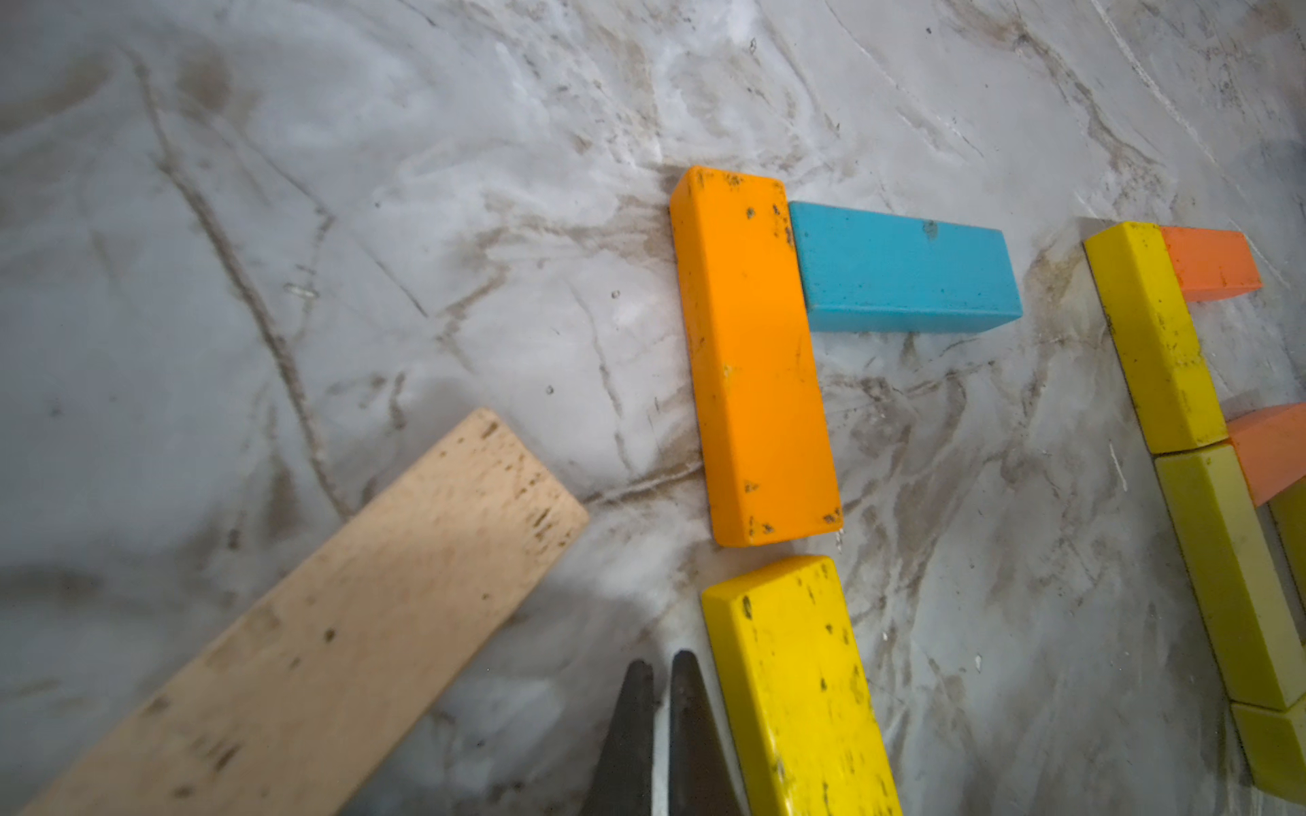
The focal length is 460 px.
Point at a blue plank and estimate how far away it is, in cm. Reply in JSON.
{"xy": [905, 272], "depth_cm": 13.3}
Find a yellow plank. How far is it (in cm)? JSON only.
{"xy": [800, 692], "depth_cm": 9.6}
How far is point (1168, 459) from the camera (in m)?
0.186
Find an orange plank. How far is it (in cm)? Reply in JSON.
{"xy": [751, 352], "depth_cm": 10.9}
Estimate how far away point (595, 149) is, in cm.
12.0
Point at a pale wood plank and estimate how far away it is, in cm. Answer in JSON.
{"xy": [338, 637], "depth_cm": 7.0}
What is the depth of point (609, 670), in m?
0.097
